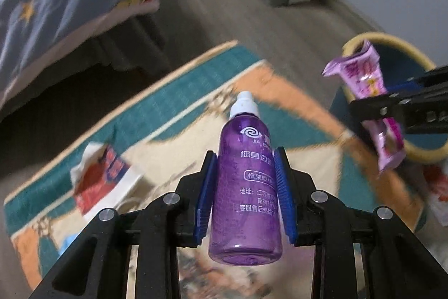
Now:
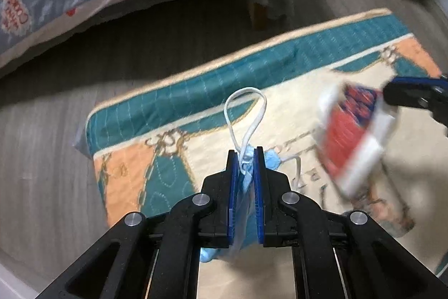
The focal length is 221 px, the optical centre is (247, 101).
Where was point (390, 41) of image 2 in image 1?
[226, 83]
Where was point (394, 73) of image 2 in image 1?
[226, 122]
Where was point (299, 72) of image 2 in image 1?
[119, 152]
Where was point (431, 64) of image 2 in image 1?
[288, 90]
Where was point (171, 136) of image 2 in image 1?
[44, 221]
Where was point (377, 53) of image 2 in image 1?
[205, 104]
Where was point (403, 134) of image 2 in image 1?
hidden
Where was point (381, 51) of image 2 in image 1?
[210, 101]
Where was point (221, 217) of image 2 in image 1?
on the gripper
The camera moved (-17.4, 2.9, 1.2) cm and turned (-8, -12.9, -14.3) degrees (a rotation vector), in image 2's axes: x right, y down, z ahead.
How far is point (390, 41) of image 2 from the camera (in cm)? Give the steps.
Same point in image 1: (226, 83)
Lens distortion: too large to triangulate
Depth by eye ≈ 28.4 cm
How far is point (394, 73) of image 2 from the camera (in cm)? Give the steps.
Same point in image 1: (226, 122)
Lens distortion: too large to triangulate
Depth by eye ≈ 26.1 cm
